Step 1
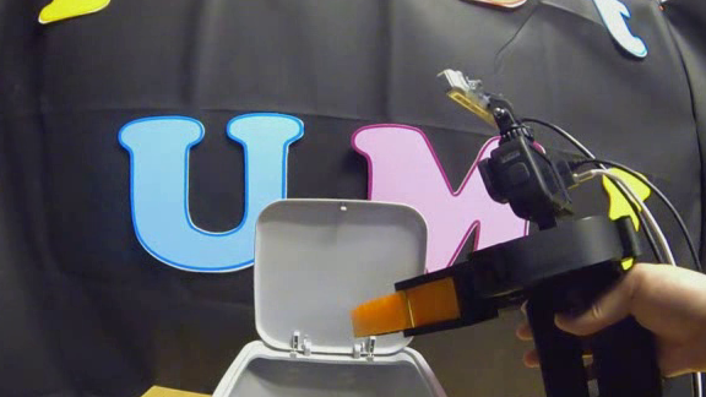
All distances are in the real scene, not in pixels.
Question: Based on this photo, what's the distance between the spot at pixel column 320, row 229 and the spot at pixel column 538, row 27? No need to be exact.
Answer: 28 inches

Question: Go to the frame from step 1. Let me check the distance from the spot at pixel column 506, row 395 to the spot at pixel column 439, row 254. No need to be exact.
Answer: 16 inches

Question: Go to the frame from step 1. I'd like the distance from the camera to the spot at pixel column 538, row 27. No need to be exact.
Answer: 28 inches

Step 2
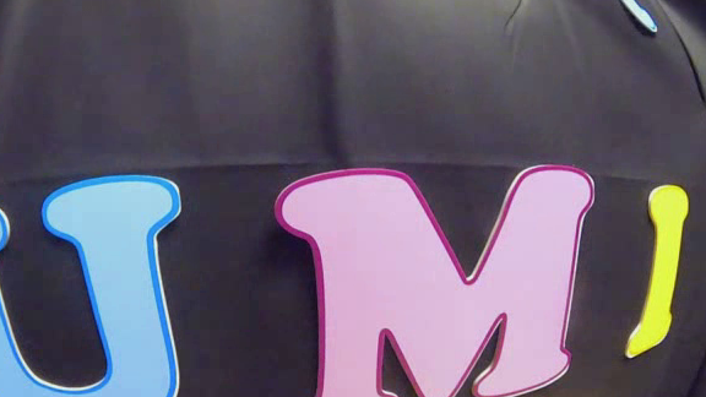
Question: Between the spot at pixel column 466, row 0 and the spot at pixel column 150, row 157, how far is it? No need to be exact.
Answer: 16 inches

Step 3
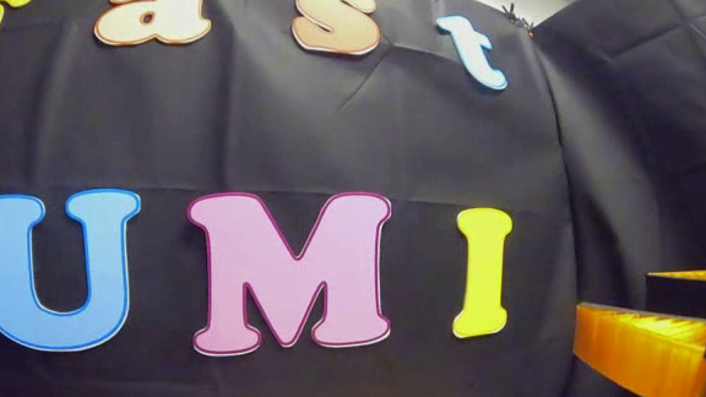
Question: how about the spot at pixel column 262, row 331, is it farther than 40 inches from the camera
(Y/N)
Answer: N

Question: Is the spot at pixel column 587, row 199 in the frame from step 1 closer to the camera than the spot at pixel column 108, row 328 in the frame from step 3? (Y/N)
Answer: N

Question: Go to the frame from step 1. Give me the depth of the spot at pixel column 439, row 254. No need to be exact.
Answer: 27 inches

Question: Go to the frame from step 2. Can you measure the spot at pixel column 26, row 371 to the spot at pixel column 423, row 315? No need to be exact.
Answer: 16 inches

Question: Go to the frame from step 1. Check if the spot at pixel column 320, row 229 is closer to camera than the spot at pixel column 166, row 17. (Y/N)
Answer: Y

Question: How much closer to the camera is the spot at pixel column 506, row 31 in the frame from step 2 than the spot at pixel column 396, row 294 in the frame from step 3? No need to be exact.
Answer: 12 inches

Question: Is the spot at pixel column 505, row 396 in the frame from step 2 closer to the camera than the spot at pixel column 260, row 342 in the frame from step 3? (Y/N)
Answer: Y

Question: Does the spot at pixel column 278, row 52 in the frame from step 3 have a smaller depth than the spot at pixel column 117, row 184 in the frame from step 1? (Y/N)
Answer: N

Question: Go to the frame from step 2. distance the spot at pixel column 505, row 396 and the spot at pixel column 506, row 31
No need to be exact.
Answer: 20 inches

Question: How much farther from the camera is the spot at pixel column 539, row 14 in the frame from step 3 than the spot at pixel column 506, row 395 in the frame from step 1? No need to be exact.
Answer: 17 inches

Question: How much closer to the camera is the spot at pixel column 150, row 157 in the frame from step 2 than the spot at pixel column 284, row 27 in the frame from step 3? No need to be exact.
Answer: 18 inches

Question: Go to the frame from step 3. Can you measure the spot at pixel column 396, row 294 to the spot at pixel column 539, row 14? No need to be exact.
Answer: 48 inches

